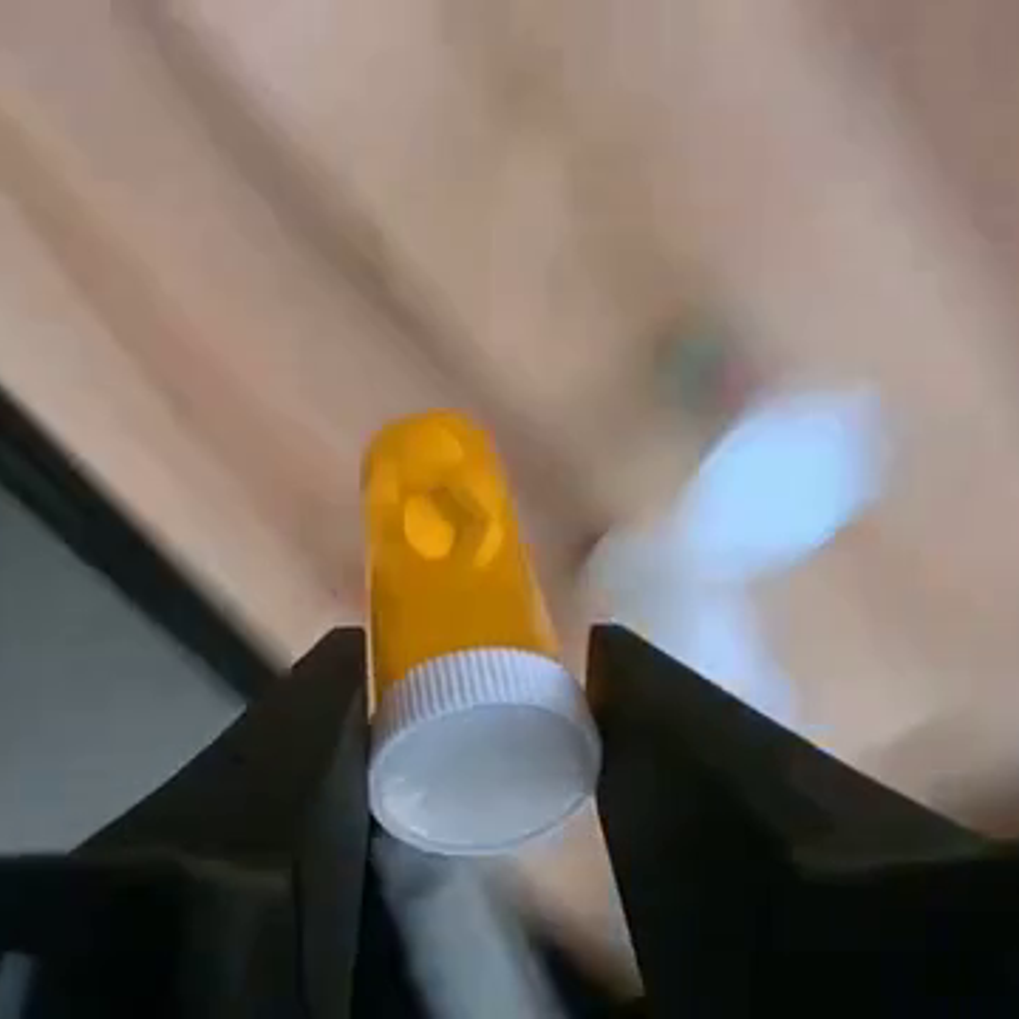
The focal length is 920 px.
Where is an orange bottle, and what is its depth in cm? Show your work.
Pixel: (454, 609)
Edge pixels: (367, 636), (554, 631)
Apparent size = √((554 - 367)² + (636 - 631)²) = 187 px
True size ≈ 2.1 cm
Distance = focal length × true size / apparent size = 920 × 2.1 / 187 = 10.3 cm
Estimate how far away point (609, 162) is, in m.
0.20
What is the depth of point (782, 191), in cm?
19.4
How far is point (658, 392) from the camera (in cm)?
21.6
